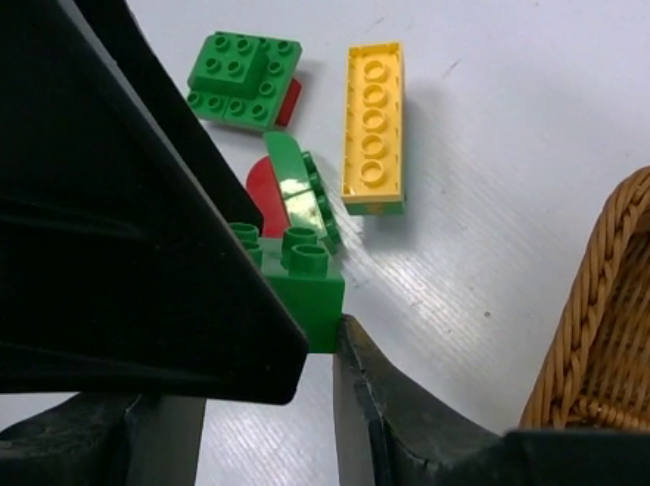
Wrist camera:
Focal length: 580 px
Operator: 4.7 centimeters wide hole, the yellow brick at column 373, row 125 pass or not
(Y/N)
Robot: Y
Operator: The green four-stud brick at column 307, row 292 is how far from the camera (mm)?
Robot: Approximately 134 millimeters.
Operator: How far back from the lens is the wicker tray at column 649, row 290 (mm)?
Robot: I'd estimate 293 millimeters.
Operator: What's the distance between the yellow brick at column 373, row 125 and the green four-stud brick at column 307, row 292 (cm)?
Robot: About 20.4 centimeters apart.
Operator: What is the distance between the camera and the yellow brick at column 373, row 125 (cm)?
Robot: Depth: 31.7 centimeters.
